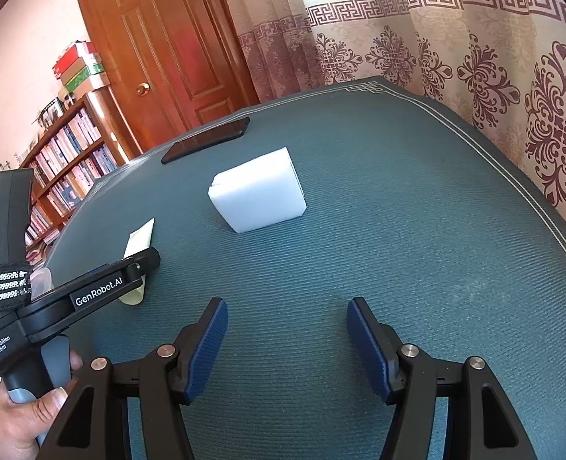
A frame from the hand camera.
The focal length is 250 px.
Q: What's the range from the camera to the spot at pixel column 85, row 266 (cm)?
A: 24.8 centimeters or so.
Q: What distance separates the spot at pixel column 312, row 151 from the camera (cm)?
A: Approximately 25.7 centimeters.
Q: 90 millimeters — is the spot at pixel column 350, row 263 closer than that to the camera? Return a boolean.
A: False
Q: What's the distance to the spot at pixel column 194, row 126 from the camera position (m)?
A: That's 1.163 meters.
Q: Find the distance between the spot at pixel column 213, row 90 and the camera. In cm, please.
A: I'd estimate 107.1 centimeters.
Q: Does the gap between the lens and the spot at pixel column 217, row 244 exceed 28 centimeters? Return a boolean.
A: False
